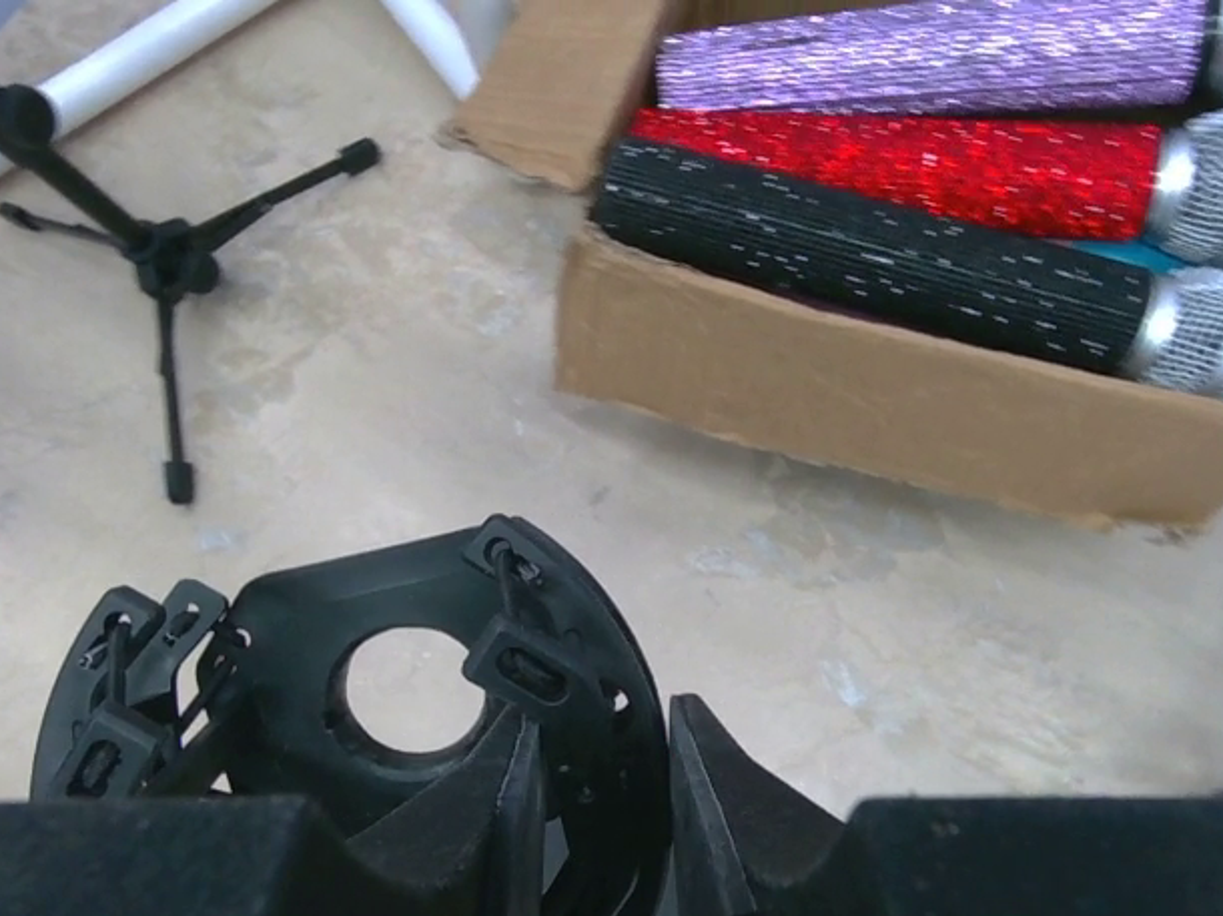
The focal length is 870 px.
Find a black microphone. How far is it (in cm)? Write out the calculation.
Pixel: (1189, 331)
Edge pixels: (932, 333), (958, 222)
Size in the image = √((958 - 932)² + (333 - 222)²) = 114 px
Real size ≈ 3.7 cm
Depth = focal length · real size / size in the image = 870 · 3.7 / 114 = 28.2 cm
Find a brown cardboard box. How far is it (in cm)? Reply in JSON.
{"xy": [917, 409], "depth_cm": 29.8}
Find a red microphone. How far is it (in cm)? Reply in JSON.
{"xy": [1211, 189], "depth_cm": 27.1}
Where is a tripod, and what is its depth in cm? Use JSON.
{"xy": [9, 115], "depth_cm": 31.3}
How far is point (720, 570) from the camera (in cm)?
40.1
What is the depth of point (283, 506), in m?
0.43
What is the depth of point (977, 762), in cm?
37.1
